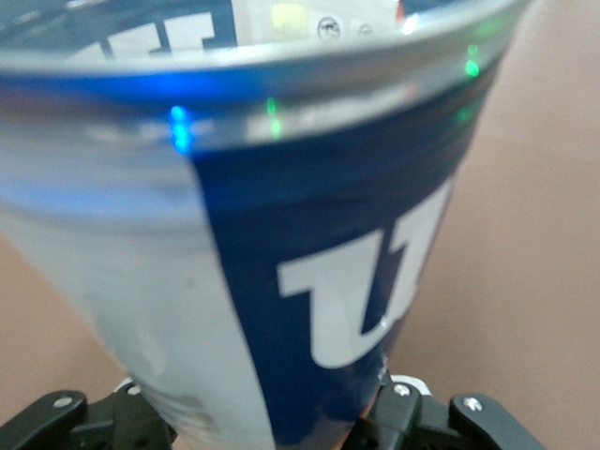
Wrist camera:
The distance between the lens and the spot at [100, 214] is 76 mm.
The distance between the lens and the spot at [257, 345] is 76 mm.
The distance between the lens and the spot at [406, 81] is 158 mm.
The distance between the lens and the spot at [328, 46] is 118 mm.
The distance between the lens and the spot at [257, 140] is 80 mm.
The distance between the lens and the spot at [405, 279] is 199 mm.
